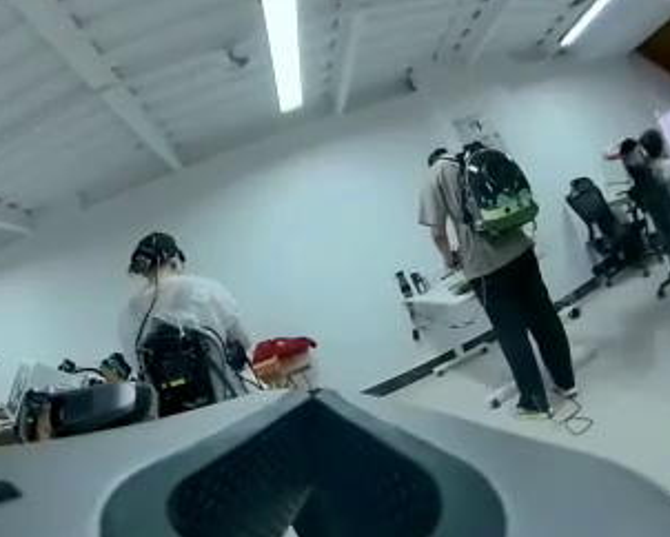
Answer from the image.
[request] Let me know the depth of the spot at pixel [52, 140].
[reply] Roughly 205.5 centimeters.
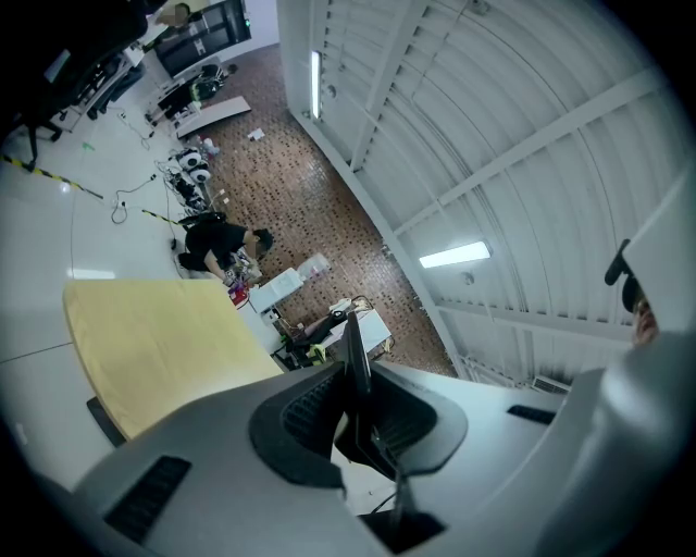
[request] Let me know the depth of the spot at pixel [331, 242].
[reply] Roughly 282.0 centimeters.
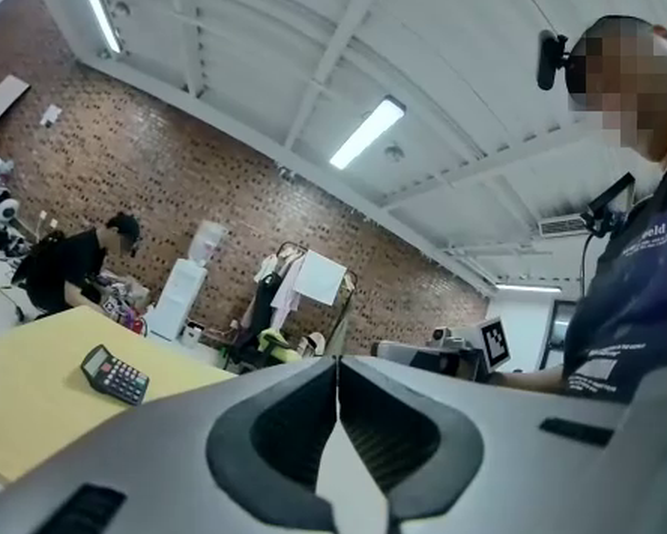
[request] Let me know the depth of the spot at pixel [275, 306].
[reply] Roughly 230.5 centimeters.
